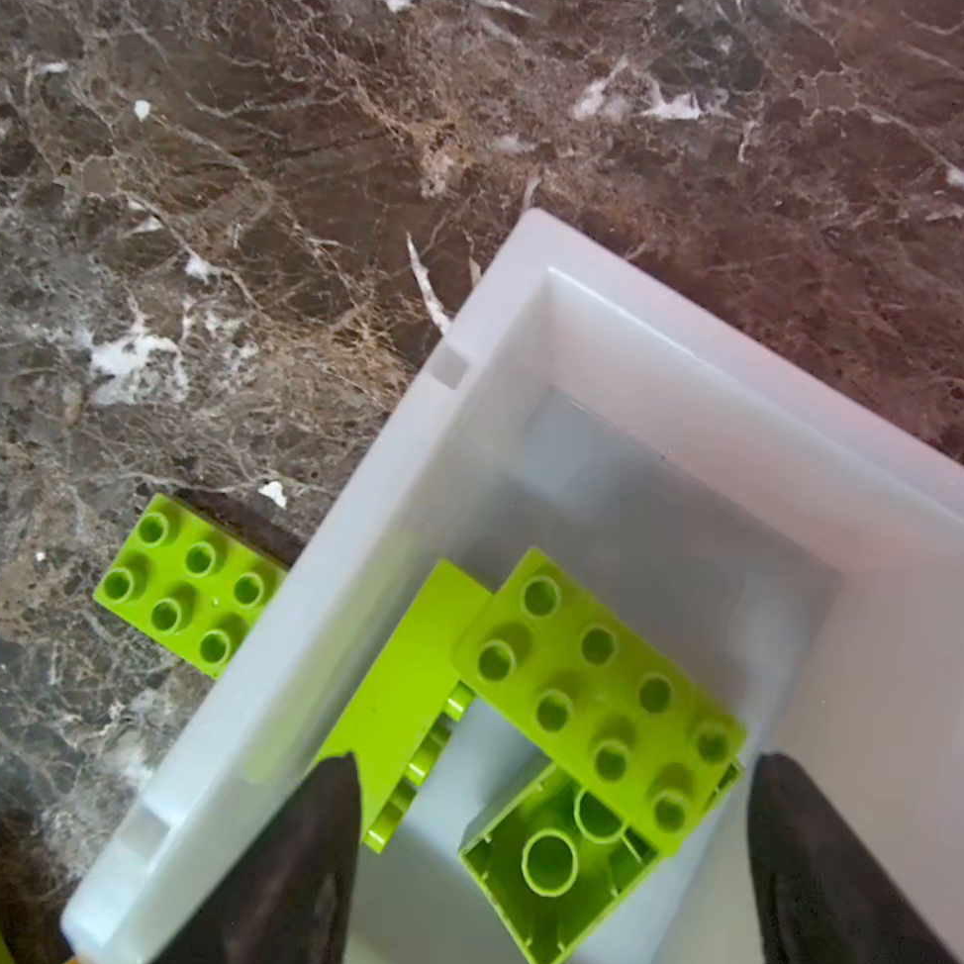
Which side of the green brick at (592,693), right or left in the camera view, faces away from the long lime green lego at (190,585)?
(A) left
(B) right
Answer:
(B) right
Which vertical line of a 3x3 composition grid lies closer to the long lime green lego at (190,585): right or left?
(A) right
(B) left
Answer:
(B) left
